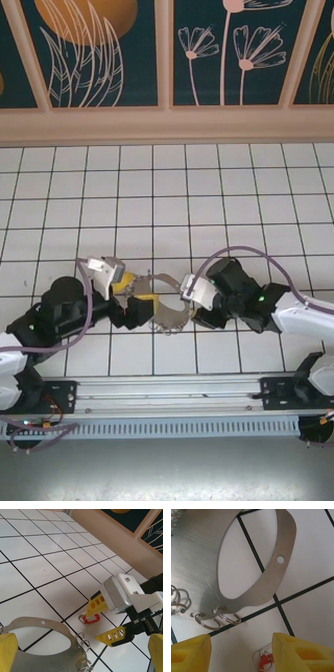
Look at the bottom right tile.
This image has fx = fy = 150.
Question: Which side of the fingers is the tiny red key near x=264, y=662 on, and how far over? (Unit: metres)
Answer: 0.022 metres to the right

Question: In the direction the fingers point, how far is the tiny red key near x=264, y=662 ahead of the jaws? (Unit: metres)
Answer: About 0.018 metres

